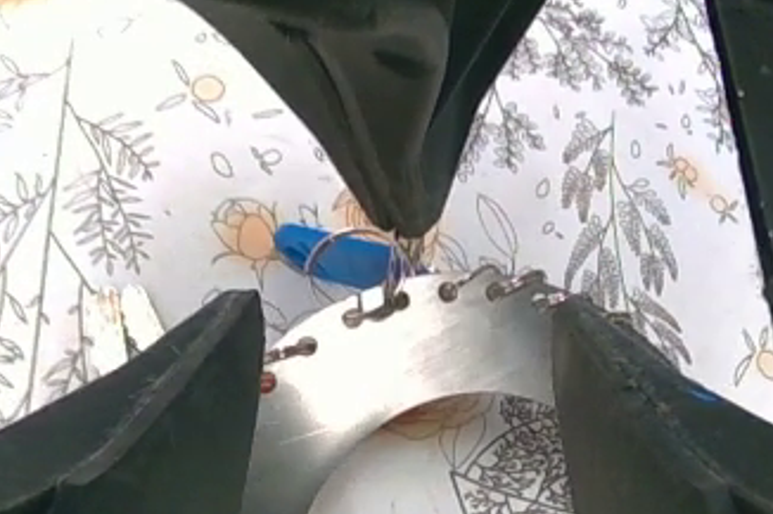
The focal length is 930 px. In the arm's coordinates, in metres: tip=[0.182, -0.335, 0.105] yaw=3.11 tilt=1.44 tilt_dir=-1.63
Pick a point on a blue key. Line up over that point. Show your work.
Blue key: pixel (333, 252)
Where the gripper would land: (404, 315)
Error right in the image ≈ -0.003 m
Error up in the image ≈ 0.052 m
Image right, in the arm's axes = (cos(yaw), sin(yaw)) = (cos(3.11), sin(3.11)) = (-1.000, 0.032)
Image up, in the arm's axes = (-sin(yaw), cos(yaw)) = (-0.032, -1.000)
Move = error right · image right + error up · image up = -0.003 · (-1.000, 0.032) + 0.052 · (-0.032, -1.000) = (0.001, -0.052) m
New position = tip + move = (0.182, -0.335) + (0.001, -0.052) = (0.183, -0.387) m
Distance to move = √(0.001² + (-0.052)²) = 0.052 m
Lined up before moving (within 0.02 m)? 0.052 ≥ 0.02, so no
